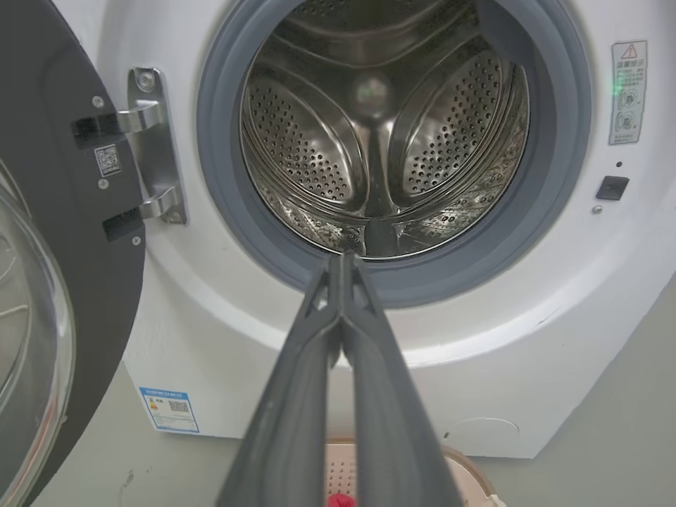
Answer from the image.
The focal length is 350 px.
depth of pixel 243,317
About 41.8 cm
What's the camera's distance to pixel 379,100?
About 63.0 cm
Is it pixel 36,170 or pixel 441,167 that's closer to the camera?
Pixel 36,170
